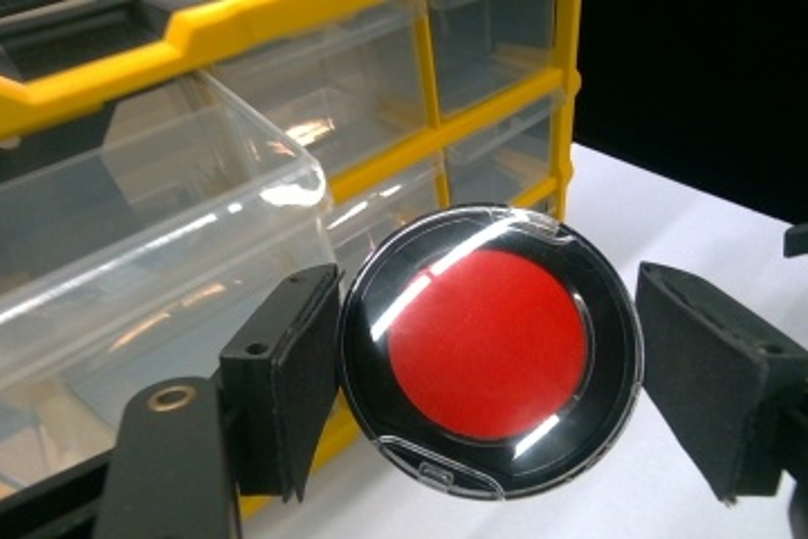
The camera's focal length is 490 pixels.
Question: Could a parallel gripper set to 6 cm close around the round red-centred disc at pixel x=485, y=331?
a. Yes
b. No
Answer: a. Yes

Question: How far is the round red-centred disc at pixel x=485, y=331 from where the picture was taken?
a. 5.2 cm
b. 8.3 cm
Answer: b. 8.3 cm

